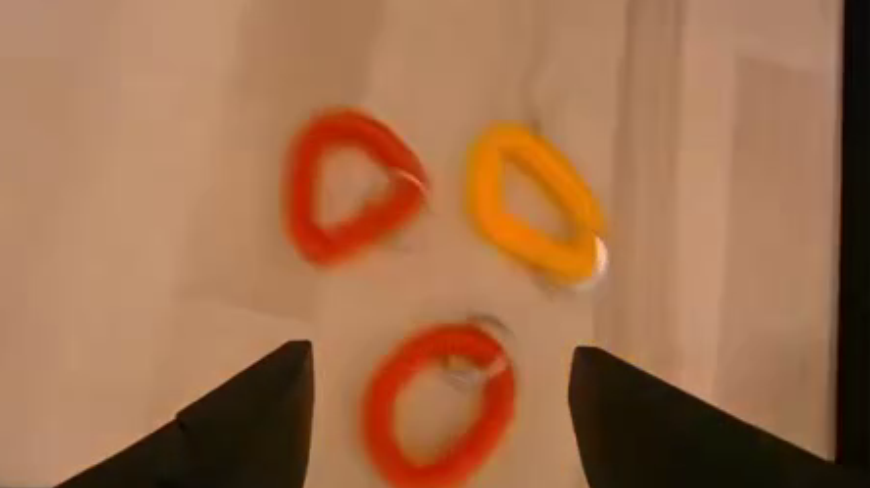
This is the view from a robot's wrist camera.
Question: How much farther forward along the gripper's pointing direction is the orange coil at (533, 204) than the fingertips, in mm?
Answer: 115

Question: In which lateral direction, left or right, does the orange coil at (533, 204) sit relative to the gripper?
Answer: right

